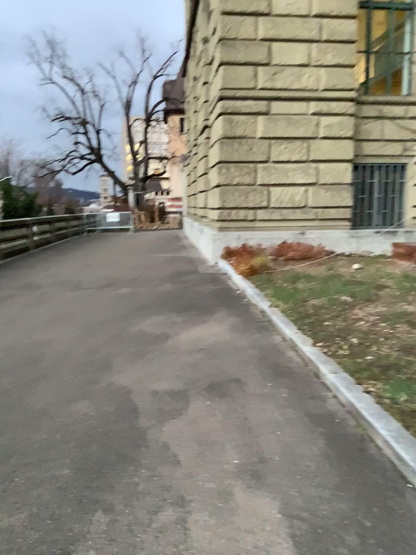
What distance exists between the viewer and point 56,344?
14.8 feet

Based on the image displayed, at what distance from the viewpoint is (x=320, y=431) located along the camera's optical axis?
9.32ft

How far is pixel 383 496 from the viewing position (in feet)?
7.32

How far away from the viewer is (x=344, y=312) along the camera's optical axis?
16.2 feet

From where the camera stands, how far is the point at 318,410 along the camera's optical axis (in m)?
3.12

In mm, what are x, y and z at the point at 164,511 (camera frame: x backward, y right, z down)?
(-2150, -199, 1126)

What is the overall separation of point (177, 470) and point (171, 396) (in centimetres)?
90

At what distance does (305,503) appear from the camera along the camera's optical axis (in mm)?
2189

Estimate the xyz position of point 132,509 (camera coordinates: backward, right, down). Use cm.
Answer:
(-217, -35, 113)

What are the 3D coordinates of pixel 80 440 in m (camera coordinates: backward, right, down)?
(-2.76, -0.76, 1.01)

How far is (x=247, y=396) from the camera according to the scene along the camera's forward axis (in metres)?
3.32

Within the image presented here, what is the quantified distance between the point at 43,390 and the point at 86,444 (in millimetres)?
943

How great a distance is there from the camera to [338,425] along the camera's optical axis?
115 inches

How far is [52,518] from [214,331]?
9.38ft

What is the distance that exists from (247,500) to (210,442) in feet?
1.78

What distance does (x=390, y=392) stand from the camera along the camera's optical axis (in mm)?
3098
